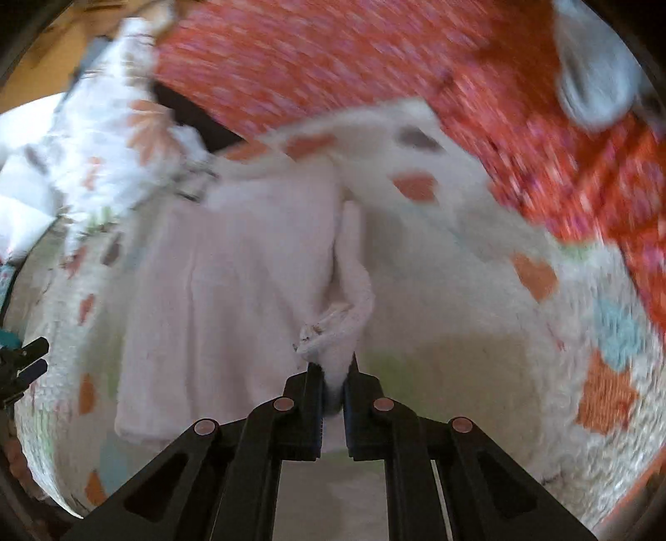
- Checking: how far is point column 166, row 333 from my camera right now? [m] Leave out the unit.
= 0.198
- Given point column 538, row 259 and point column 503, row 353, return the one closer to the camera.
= point column 503, row 353
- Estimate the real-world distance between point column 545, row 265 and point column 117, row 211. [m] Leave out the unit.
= 0.687
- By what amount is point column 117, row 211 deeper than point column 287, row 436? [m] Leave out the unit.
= 0.304
